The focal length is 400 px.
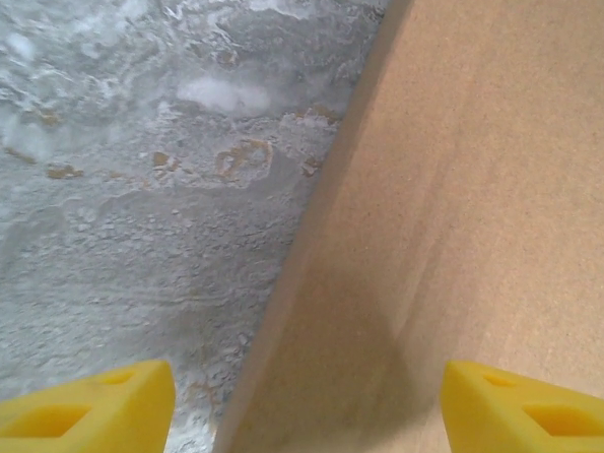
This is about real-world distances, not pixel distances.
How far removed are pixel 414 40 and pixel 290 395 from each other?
0.306ft

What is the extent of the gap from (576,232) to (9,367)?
0.186 metres

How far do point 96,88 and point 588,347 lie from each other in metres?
0.179

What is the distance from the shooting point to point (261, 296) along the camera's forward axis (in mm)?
149

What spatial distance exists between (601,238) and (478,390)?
2.82 inches

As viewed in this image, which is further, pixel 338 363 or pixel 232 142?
pixel 232 142

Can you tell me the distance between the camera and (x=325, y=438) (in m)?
0.097

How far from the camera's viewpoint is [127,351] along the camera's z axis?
14.1 cm

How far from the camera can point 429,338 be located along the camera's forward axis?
0.102m

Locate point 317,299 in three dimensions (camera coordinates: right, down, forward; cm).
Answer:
(0.4, 1.7, 9.5)

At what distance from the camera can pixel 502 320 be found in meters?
0.107

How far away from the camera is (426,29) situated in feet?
0.334

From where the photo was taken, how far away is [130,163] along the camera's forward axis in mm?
143

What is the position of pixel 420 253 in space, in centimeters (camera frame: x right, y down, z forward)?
(3.0, 0.7, 10.1)

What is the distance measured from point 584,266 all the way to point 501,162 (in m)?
0.040

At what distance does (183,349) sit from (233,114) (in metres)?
0.089

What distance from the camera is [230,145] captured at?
149mm

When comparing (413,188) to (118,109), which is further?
(118,109)

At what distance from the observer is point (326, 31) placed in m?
0.155

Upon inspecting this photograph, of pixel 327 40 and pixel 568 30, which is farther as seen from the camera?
pixel 327 40

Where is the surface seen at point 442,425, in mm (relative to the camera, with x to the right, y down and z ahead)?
(37, 52, 103)
